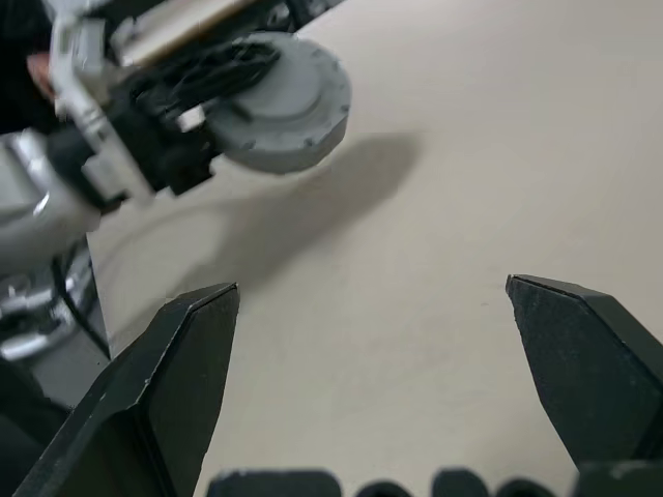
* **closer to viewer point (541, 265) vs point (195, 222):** point (541, 265)
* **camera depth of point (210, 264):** 0.28 m
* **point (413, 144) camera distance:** 0.28 m
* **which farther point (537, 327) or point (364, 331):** point (364, 331)
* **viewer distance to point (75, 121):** 0.21 m
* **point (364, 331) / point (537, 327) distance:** 0.12 m
